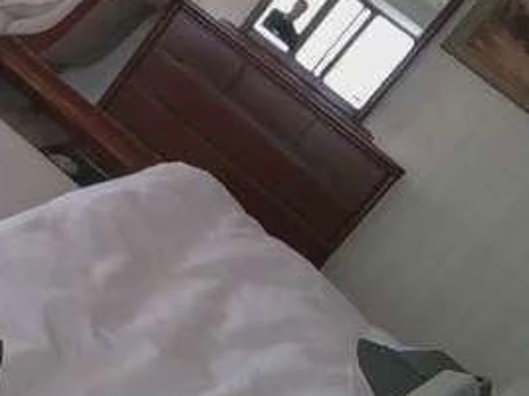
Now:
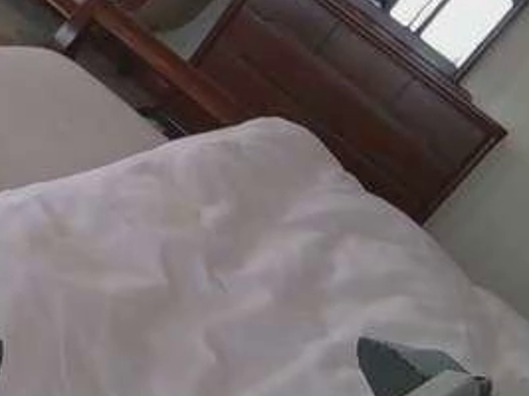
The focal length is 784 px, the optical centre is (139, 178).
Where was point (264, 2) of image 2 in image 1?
[174, 43]
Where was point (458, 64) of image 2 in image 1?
[359, 106]
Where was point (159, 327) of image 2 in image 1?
[38, 392]
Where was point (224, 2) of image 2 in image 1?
[137, 41]
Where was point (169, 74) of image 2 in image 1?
[76, 118]
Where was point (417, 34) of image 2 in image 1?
[320, 78]
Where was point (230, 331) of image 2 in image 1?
[113, 391]
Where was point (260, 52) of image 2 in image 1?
[171, 91]
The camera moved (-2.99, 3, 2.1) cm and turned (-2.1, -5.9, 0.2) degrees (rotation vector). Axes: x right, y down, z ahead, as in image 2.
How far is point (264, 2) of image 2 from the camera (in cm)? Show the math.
Same point in image 1: (174, 43)
Lens distortion: small
Without the rotation = (174, 43) rotated by (2.1, 5.9, -0.2) degrees = (256, 11)
Shift in y = 11 - 2 = 9 px, too small to triangulate
Depth by eye ≈ 308.0 cm
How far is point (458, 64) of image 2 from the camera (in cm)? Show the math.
Same point in image 1: (359, 106)
Lens distortion: small
Without the rotation = (359, 106) rotated by (2.1, 5.9, -0.2) degrees = (450, 73)
Shift in y = 73 - 64 = 9 px, too small to triangulate
Depth by eye ≈ 328.9 cm
